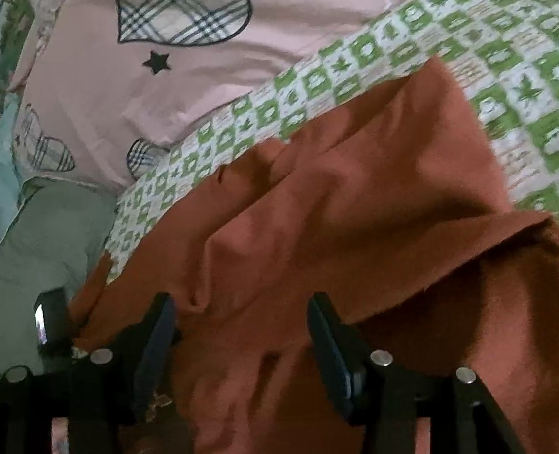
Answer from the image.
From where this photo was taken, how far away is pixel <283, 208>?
288 millimetres

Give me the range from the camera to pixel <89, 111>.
449 millimetres

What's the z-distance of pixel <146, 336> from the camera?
82 millimetres

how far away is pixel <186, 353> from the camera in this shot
278 millimetres

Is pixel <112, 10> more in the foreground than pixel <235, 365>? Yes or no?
no

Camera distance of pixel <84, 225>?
579 millimetres

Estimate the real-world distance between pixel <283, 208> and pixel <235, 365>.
150 millimetres

